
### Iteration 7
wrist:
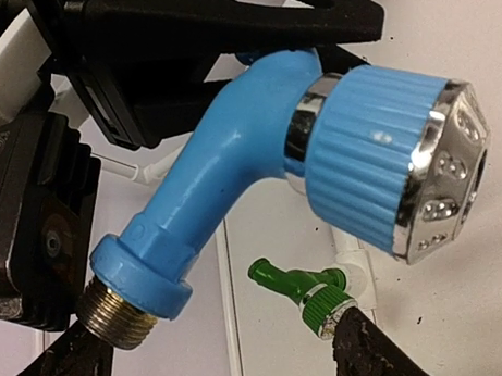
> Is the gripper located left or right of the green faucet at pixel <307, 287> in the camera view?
Left.

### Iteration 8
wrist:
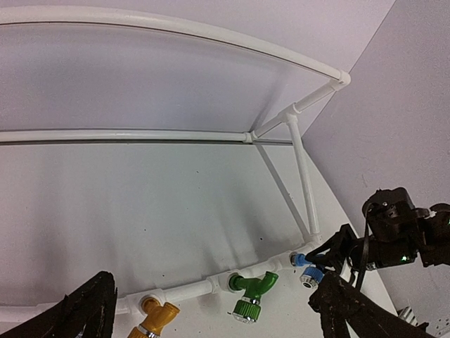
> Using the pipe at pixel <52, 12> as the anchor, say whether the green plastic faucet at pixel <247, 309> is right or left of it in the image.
Right.
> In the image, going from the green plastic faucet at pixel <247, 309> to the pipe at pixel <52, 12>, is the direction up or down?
Up.

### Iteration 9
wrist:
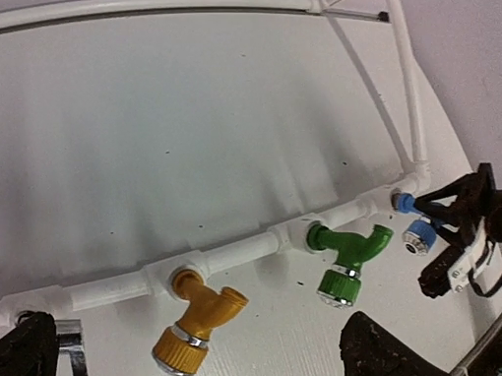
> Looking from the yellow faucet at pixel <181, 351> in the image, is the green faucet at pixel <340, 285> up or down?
Up.
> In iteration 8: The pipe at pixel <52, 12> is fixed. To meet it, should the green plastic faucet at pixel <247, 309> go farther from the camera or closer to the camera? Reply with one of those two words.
Closer.
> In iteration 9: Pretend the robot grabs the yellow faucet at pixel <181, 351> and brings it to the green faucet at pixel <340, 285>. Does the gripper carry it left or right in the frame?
Right.
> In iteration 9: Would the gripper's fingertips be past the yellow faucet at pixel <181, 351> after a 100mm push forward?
Yes.
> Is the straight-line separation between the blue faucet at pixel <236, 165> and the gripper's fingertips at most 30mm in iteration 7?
No.
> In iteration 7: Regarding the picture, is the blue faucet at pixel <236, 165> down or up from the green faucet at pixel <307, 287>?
Up.
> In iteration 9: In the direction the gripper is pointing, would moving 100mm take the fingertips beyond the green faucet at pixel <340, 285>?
No.
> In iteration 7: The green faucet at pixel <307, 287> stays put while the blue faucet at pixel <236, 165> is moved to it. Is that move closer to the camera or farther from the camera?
Farther.
